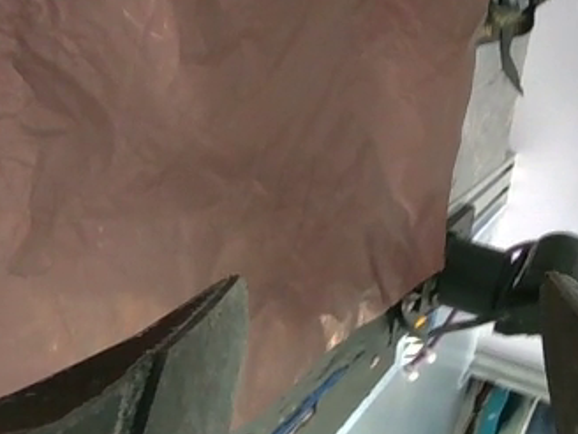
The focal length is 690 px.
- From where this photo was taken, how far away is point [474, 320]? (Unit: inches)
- I'd estimate 22.5 in.
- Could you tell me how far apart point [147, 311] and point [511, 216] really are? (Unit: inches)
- Roughly 27.4 in.
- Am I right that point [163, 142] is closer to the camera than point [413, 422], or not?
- Yes.
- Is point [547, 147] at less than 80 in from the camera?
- Yes.
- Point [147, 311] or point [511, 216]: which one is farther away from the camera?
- Point [511, 216], it's more distant.
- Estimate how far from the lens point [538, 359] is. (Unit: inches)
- 35.4 in from the camera.
